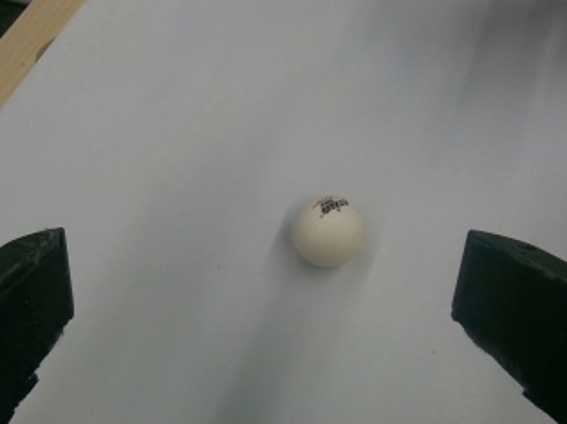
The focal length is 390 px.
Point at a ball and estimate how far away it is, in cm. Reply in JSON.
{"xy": [327, 231], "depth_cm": 20.6}
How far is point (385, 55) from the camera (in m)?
0.293
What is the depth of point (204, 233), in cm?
26.0
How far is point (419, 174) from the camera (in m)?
0.250
